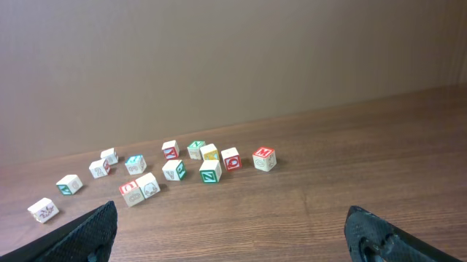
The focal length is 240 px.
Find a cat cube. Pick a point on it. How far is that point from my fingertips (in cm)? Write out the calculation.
Where the fingertips would meet: at (230, 217), depth ~ 9.5 cm
Cat cube: at (42, 210), depth ~ 42.7 cm
Forward = object depth - fingertip depth = 42.7 - 9.5 = 33.2 cm
Right of the fingertips ~ -34.4 cm
Down from the fingertips ~ 11.2 cm
Total distance = sqrt(forward**2 + right**2 + down**2) = sqrt(33.2**2 + (-34.4)**2 + 11.2**2) = 49.1 cm
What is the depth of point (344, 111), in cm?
57.5
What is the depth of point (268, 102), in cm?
61.6
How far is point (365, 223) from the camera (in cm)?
8.1
